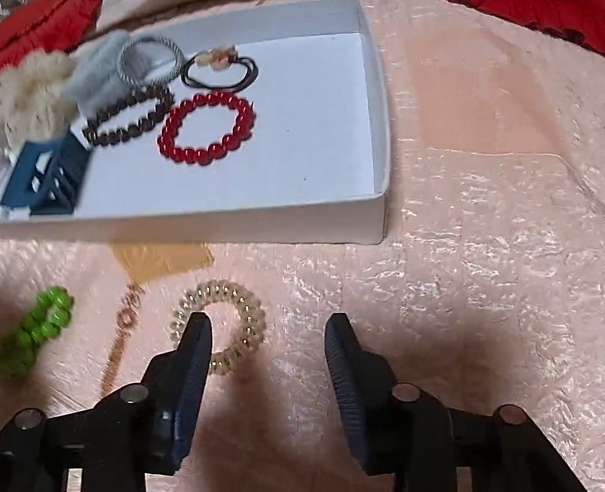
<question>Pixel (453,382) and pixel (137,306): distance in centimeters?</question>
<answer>14.6</answer>
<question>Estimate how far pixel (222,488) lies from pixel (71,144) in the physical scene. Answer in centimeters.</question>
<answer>22.7</answer>
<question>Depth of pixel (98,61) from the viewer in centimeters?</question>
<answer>23.4</answer>
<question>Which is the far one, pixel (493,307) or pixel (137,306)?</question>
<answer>pixel (137,306)</answer>
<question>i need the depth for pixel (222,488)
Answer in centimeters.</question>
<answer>11.6</answer>
